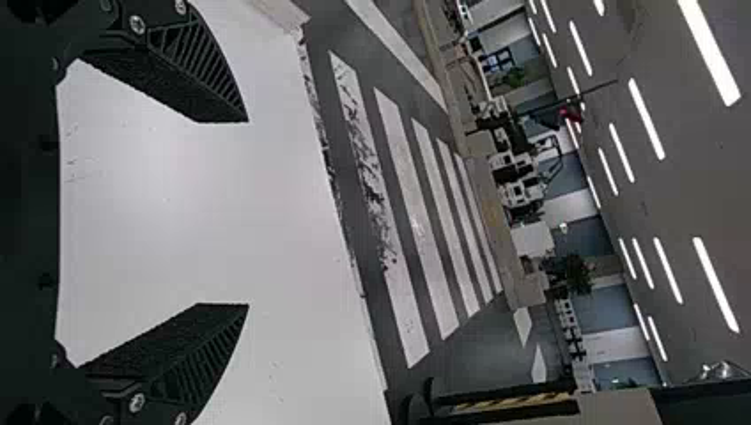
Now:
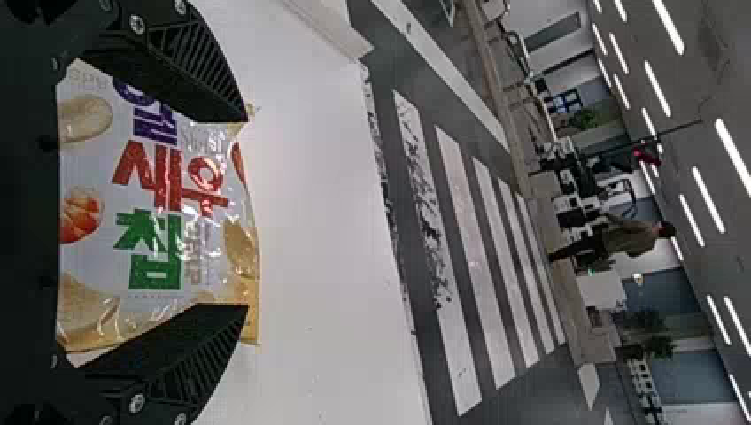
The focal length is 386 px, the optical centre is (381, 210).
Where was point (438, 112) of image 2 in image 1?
[375, 73]
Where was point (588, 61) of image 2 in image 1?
[520, 19]
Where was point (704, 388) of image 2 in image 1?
[615, 317]
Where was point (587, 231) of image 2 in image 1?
[519, 186]
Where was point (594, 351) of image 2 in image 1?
[527, 296]
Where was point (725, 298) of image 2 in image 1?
[633, 239]
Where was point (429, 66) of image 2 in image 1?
[365, 25]
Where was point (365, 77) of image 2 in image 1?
[299, 38]
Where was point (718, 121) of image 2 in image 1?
[631, 80]
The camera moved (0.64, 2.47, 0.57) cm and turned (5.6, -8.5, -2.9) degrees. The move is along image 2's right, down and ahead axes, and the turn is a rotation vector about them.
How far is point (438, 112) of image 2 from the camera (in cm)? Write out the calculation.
Same point in image 1: (375, 73)
Lens distortion: small
Corrected for the turn = (375, 73) rotated by (-5.6, 8.5, 2.9) degrees = (438, 114)
Parallax in y = 114 - 112 = 2 px, too small to triangulate
Depth ≈ 373.5 cm
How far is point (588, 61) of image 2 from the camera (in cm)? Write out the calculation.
Same point in image 1: (520, 19)
Lens distortion: small
Corrected for the turn = (520, 19) rotated by (-5.6, 8.5, 2.9) degrees = (590, 62)
Parallax in x = 590 - 588 = 2 px, too small to triangulate
Depth ≈ 1368.1 cm
